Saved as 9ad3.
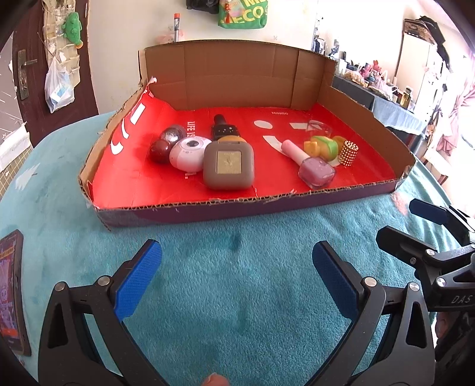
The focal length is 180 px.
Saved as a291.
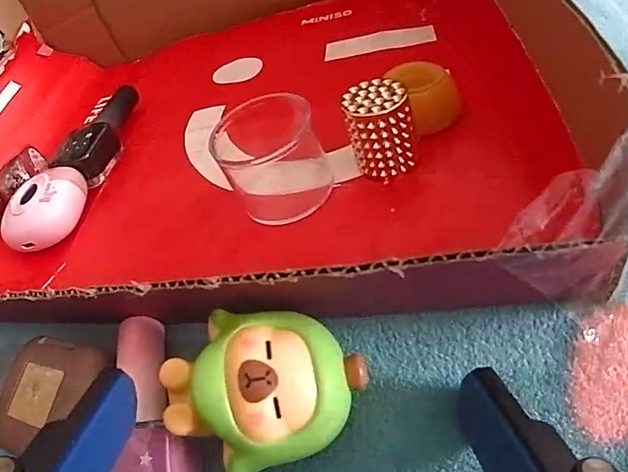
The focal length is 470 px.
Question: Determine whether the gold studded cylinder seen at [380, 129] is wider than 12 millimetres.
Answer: yep

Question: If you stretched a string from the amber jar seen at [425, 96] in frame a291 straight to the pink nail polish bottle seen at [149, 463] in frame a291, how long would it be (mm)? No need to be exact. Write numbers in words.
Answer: one hundred sixty millimetres

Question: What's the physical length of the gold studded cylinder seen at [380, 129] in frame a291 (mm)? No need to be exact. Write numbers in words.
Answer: thirty-eight millimetres

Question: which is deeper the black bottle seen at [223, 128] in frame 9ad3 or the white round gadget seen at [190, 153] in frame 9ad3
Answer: the black bottle

